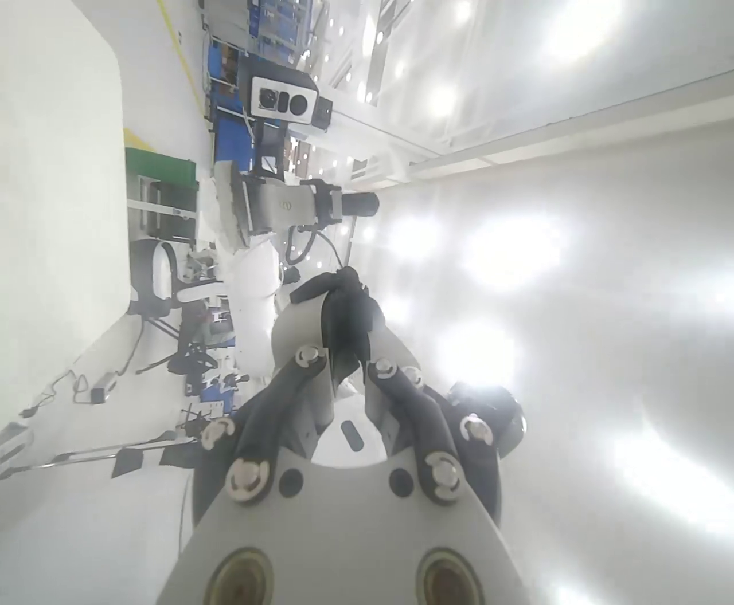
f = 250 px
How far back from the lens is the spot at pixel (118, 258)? 52.8 centimetres
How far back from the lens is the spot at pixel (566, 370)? 192.7 centimetres
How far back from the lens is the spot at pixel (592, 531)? 169.8 centimetres
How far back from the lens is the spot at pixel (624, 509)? 156.0 centimetres
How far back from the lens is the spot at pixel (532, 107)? 221.1 centimetres
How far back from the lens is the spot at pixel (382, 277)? 466.0 centimetres
